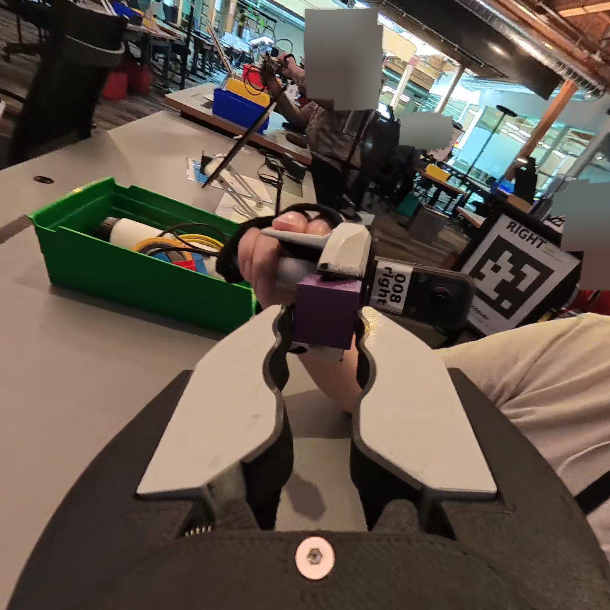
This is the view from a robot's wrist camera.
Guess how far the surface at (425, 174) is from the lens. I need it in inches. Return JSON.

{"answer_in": 167.5}

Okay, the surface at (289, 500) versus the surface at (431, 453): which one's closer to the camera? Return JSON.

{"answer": "surface at (431, 453)"}

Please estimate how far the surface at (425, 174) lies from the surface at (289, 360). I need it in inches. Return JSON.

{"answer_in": 173.7}

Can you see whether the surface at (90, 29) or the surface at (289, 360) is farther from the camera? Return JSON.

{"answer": "surface at (90, 29)"}

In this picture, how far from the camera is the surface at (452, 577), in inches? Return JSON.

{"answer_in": 1.7}

